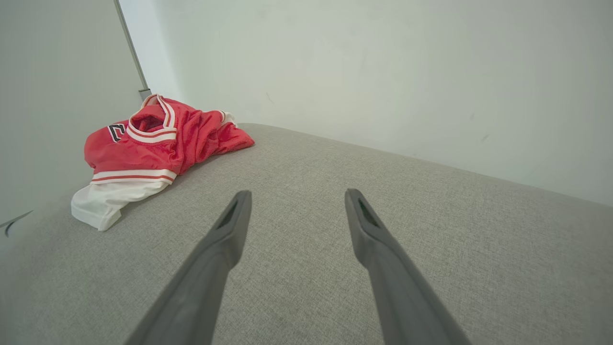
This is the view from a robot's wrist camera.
The camera sees the surface at <545, 308> at a depth of 15.7 centimeters.
The surface at <213, 86> has a depth from the camera of 89.6 centimeters.
By my estimate, the surface at <180, 257> is 22.5 centimeters from the camera.
Along the camera's viewing axis, the surface at <221, 253> is 8.0 centimeters out.
The surface at <174, 92> and the surface at <523, 152> differ in depth, and the closer of them is the surface at <523, 152>.
The camera sees the surface at <289, 86> at a depth of 68.9 centimeters.
distance from the surface at <289, 86> to the surface at <523, 152> is roughly 58.2 centimeters
